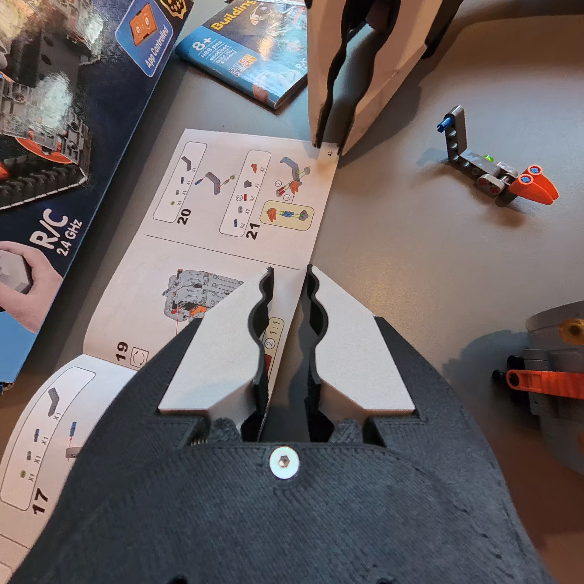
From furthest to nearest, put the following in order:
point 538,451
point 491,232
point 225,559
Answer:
point 491,232 > point 538,451 > point 225,559

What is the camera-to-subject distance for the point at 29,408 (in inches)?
5.13

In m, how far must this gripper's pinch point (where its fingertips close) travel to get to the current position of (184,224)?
0.085

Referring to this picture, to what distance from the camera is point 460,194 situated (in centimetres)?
15.8

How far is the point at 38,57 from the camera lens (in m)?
0.132

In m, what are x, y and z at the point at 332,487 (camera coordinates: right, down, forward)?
(0.008, 0.037, 0.047)

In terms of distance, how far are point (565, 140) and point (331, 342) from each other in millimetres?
214

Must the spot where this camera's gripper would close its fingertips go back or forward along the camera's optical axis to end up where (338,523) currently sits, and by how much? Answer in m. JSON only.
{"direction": "back", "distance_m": 0.110}

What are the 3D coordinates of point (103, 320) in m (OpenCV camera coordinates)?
(-0.118, 0.018, 0.153)

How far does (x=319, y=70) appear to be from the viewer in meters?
0.143

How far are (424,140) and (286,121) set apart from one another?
102mm

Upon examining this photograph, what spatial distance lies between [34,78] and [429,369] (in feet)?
0.768

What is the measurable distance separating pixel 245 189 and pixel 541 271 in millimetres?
189

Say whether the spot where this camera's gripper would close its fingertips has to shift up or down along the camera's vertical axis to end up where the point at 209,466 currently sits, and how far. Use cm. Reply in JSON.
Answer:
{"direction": "down", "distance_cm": 5.0}

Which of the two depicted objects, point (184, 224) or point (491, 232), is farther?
point (184, 224)

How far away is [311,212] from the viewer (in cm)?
16.5

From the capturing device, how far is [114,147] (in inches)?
6.50

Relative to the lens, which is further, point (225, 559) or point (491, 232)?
point (491, 232)

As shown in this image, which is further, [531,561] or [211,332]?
[211,332]

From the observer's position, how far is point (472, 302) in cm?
13.9

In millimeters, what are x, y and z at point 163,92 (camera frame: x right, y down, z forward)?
(-113, -176, 216)

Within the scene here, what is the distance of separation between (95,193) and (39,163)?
2.7 centimetres

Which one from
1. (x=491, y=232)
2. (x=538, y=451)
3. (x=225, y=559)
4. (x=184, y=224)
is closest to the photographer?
(x=225, y=559)

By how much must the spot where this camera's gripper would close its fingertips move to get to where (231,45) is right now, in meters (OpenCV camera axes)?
(-0.053, -0.202, 0.062)

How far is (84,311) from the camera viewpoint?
166 millimetres

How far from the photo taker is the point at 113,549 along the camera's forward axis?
4.0 cm

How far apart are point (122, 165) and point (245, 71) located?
0.127 m
